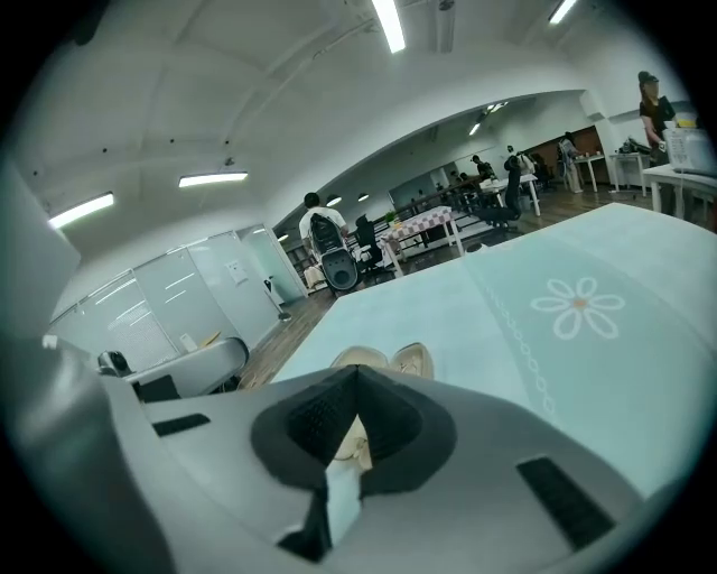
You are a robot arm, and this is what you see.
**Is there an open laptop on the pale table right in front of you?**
No, there is no laptop on that table.

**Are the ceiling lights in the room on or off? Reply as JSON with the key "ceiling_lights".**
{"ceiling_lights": "on"}

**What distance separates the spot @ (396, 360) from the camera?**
about 23cm

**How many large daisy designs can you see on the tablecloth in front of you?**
Just one

